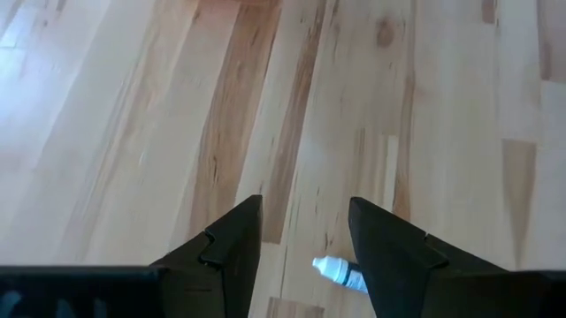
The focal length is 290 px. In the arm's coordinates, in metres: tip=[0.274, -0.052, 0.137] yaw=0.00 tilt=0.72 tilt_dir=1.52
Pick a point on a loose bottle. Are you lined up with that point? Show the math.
Loose bottle: at (339, 271)
Spot straight below the gripper: (291, 244)
Error right in the image ≈ 0.035 m
Error up in the image ≈ -0.021 m
Image right, in the arm's axes = (cos(yaw), sin(yaw)) = (cos(0.00), sin(0.00)) = (1.000, 0.000)
Image up, in the arm's axes = (-sin(yaw), cos(yaw)) = (0.000, 1.000)
Move = error right × image right + error up × image up = 0.035 × (1.000, 0.000) + (-0.021) × (0.000, 1.000) = (0.035, -0.021) m
Target = tip + move = (0.274, -0.052) + (0.035, -0.021) = (0.309, -0.073) m
Distance to move = √(0.035² + (-0.021)²) = 0.041 m
Lined up (within 0.02 m)? 0.041 ≥ 0.02, so no
